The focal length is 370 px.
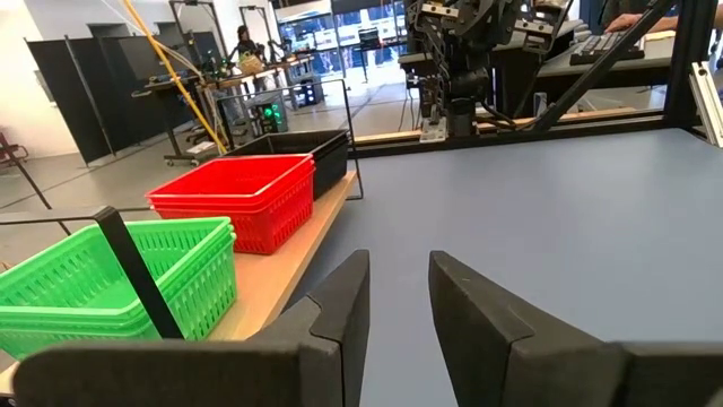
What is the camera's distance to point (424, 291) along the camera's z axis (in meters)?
0.354

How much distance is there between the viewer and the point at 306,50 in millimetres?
4612

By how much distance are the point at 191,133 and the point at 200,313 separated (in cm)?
497.7

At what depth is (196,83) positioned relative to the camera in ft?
12.245

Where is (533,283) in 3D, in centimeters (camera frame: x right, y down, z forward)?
(15.6, 7.0, 33.5)

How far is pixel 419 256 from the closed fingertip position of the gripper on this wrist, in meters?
0.305

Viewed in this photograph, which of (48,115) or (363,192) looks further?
(48,115)

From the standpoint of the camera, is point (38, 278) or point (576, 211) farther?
point (576, 211)

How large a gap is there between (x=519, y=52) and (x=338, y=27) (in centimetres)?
406.2

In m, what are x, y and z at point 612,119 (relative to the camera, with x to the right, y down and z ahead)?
(0.475, -0.168, 0.693)

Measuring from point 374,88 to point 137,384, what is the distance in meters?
5.138

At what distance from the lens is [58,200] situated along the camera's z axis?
3.531 metres

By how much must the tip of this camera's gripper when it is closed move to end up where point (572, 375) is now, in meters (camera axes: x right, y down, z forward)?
(0.015, 0.001, -0.066)

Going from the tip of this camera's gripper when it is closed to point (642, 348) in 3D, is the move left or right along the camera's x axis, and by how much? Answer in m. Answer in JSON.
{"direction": "right", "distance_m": 0.017}

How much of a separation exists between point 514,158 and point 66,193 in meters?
4.561

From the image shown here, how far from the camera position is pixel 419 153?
2.398 feet

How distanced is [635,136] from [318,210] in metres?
0.562

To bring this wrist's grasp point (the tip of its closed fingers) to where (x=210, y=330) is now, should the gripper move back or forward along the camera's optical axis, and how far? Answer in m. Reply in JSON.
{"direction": "forward", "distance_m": 0.172}

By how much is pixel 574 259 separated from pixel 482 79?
1.336 feet

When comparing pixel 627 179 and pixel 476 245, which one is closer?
pixel 476 245

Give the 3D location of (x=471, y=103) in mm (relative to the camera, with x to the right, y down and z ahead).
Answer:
(204, -197, 693)

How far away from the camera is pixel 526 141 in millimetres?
687

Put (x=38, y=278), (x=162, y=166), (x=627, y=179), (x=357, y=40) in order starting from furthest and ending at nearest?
(x=357, y=40) → (x=162, y=166) → (x=627, y=179) → (x=38, y=278)

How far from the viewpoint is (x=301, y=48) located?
4.648 metres

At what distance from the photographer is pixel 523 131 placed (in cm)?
69.4

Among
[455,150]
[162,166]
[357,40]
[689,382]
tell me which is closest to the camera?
[689,382]

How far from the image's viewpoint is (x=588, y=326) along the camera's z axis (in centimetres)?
28.1
